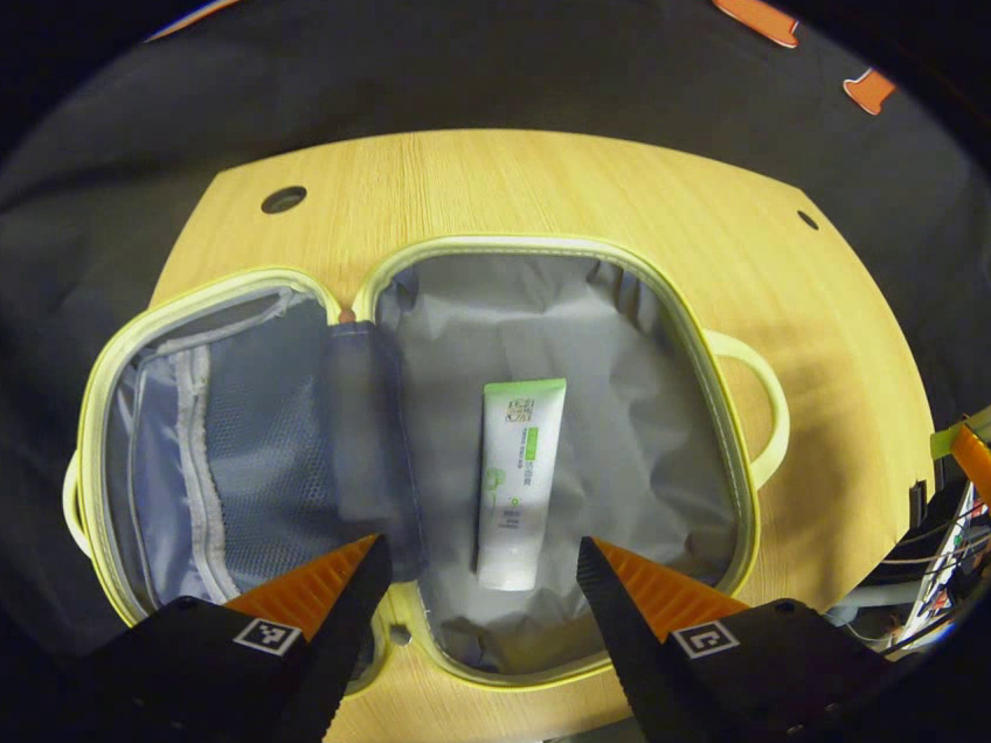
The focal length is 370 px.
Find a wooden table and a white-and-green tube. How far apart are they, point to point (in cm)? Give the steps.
Wooden table: pixel (558, 186), depth ≈ 39.2 cm
White-and-green tube: pixel (517, 484), depth ≈ 21.4 cm
Gap in the image plane ≈ 35.6 cm
Depth gap = 39.2 - 21.4 = 17.8 cm
Distance = √(gap in the image plane² + depth gap²) = √(35.6² + 17.8²) = 39.8 cm
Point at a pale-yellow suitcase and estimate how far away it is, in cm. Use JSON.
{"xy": [558, 250], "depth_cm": 26.1}
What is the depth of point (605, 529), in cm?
24.6
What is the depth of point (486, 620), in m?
0.211
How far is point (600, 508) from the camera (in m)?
0.251
